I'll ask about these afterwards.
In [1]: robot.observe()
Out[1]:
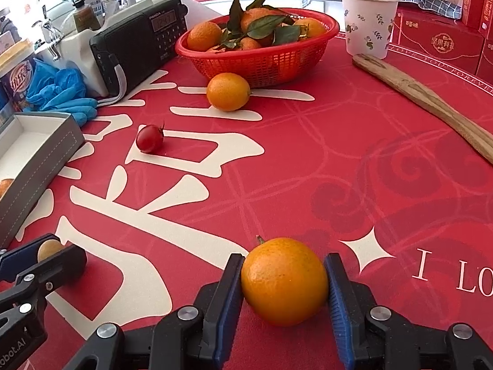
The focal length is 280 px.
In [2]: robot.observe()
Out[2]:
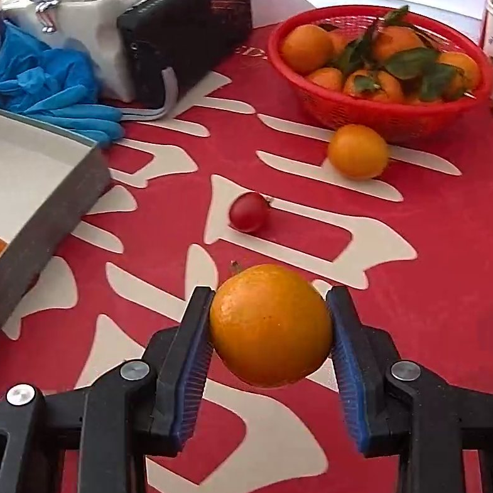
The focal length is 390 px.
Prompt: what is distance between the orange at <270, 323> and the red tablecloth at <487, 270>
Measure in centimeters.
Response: 15.4 cm

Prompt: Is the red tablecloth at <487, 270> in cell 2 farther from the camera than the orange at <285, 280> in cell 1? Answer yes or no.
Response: yes

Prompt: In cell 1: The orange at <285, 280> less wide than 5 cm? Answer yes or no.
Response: yes

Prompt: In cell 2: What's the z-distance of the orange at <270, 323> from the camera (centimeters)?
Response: 9.2 cm

